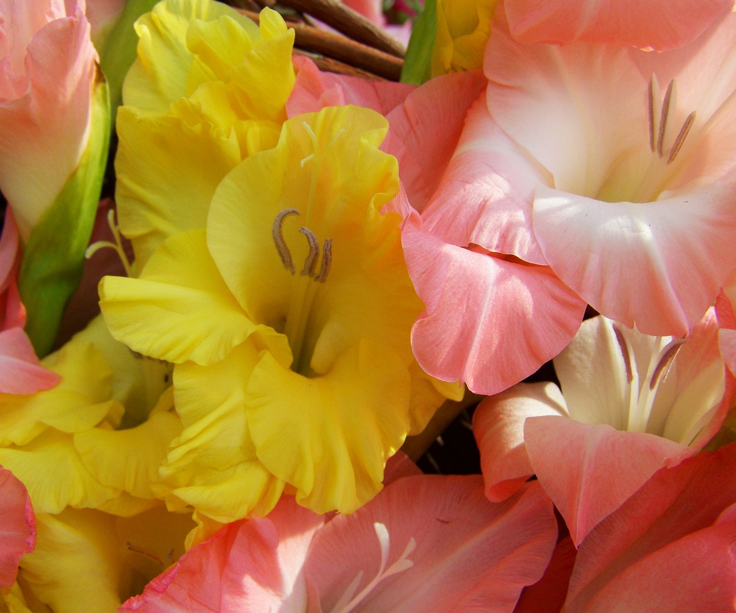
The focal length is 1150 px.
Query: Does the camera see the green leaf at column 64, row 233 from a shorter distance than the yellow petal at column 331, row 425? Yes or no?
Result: no
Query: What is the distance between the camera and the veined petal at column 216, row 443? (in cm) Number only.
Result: 23.3
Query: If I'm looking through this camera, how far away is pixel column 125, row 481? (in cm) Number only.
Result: 24.5
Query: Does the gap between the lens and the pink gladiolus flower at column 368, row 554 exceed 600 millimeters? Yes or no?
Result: no
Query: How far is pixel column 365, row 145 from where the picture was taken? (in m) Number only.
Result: 0.232
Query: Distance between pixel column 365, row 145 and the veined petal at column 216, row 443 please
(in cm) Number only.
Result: 6.7
